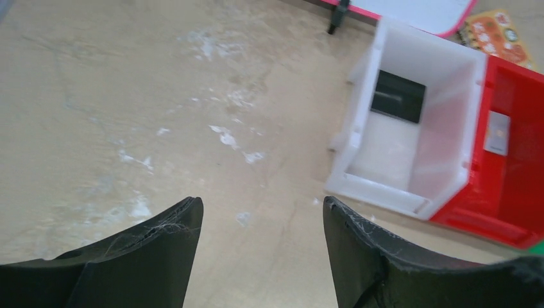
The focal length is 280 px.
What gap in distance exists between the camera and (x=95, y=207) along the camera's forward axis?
0.954 ft

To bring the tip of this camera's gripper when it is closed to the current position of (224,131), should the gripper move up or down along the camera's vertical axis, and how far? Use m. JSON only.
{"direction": "up", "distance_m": 0.054}

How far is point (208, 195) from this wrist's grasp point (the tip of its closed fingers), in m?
0.172

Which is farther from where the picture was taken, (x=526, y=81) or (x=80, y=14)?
(x=80, y=14)

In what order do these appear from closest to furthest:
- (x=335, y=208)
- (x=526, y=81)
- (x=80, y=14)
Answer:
(x=335, y=208)
(x=526, y=81)
(x=80, y=14)

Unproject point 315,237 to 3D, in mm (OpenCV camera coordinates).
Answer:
(44, 91, 312)

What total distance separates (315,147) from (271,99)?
7.8 centimetres

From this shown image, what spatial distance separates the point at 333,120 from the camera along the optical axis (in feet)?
1.100

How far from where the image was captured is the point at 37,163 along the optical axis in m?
0.291

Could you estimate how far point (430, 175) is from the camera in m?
0.299

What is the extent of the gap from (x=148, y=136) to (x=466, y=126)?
1.089 ft

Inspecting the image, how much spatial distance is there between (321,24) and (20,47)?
13.88 inches

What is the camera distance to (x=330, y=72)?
0.345 m

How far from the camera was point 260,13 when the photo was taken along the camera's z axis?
1.137 feet

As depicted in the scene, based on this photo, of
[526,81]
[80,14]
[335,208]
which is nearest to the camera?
[335,208]

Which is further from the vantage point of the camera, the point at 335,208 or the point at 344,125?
the point at 344,125

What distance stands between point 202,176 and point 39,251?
17.9 centimetres

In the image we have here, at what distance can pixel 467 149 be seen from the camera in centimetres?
26.1

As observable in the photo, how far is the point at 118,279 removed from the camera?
2.69 inches

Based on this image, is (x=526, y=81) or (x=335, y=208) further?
(x=526, y=81)

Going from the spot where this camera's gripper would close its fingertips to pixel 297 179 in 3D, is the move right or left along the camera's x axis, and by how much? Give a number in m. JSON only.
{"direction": "right", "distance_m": 0.032}

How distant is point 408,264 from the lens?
0.199 ft

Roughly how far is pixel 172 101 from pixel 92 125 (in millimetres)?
90

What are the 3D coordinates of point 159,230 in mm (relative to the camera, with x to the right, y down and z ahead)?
(-40, 25, 94)

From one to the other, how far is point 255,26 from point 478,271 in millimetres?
356

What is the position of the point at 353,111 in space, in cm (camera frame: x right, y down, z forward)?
(8.4, -4.9, 30.1)

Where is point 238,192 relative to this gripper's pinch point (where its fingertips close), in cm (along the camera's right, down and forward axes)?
(-3.5, 1.5, 16.2)
